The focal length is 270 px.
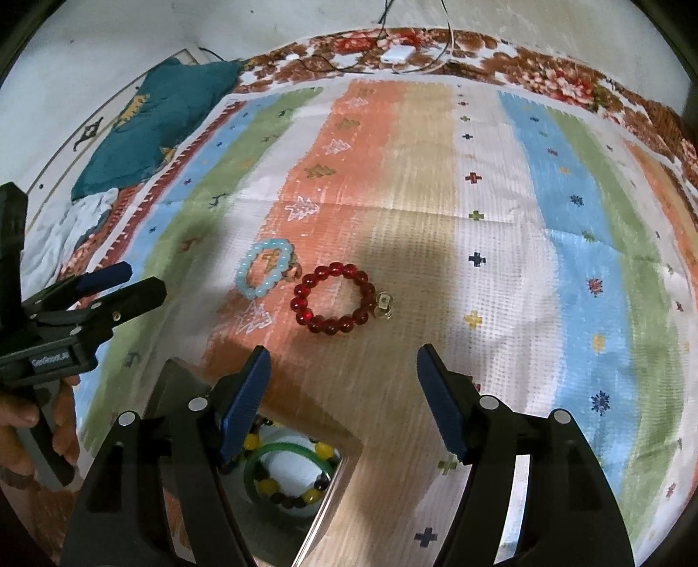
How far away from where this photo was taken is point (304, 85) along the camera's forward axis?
1.733ft

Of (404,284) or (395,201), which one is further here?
(395,201)

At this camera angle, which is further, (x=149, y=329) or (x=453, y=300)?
(x=149, y=329)

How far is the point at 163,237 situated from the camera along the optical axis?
1.095 feet

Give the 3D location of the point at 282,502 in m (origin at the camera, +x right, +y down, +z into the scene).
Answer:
(-0.051, 0.167, 0.152)

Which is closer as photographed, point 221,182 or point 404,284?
point 404,284

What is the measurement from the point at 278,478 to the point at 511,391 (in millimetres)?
191

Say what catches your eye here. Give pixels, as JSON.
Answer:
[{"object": "metal tin", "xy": [325, 490]}, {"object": "green bangle", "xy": [287, 467]}]

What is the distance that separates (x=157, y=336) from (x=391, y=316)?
0.833 ft

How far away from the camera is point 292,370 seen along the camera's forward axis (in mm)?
209

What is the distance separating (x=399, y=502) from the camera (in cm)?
13.9

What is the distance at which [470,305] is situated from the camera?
20.8 cm

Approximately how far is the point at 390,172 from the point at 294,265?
0.16m

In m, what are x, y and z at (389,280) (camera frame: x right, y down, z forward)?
(0.037, -0.005, 0.236)

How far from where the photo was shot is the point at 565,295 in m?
0.19

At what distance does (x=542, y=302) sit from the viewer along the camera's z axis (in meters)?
0.19

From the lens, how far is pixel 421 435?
16.4 centimetres

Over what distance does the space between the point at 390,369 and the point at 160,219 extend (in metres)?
0.43
